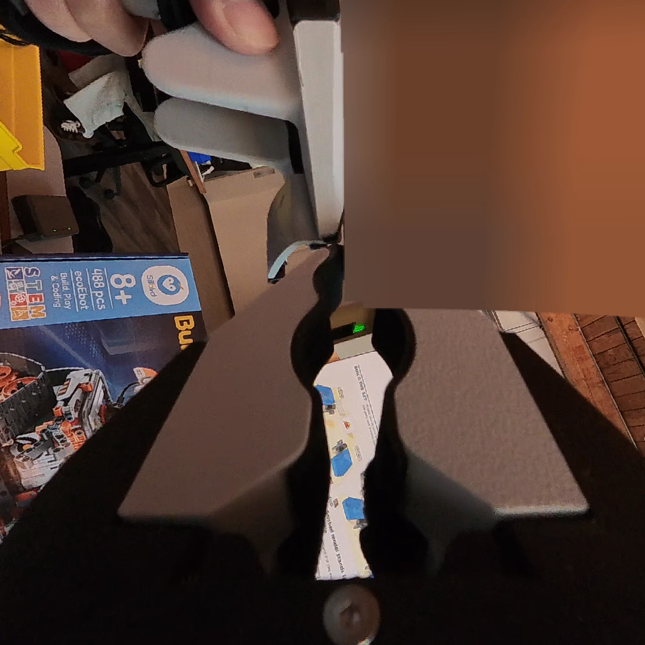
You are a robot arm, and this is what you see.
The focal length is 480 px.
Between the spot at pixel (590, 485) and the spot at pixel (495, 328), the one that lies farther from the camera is the spot at pixel (495, 328).
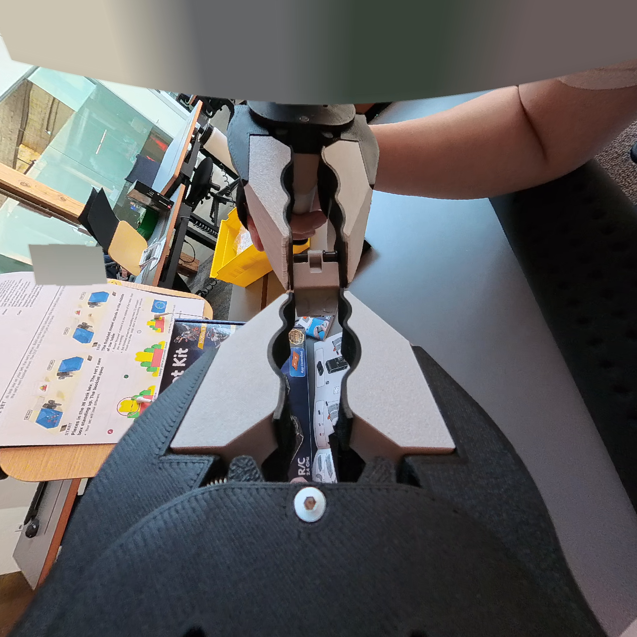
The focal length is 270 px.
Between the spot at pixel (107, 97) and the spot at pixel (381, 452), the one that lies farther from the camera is the spot at pixel (107, 97).
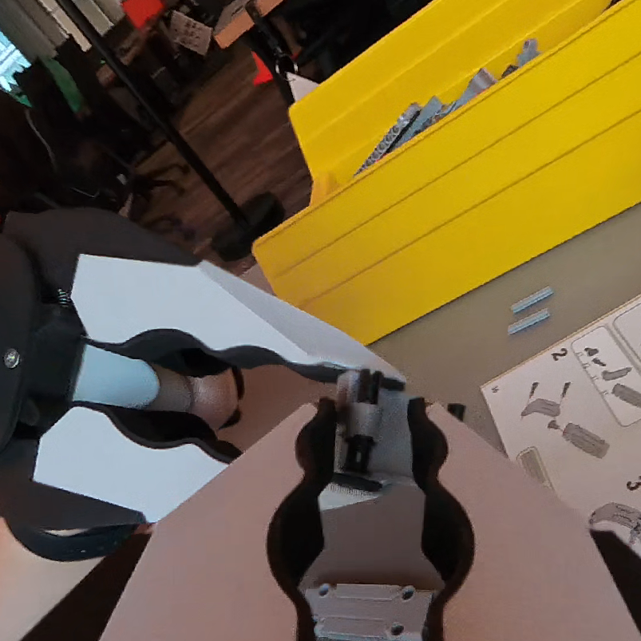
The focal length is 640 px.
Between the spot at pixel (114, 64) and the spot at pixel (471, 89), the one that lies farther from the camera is the spot at pixel (114, 64).
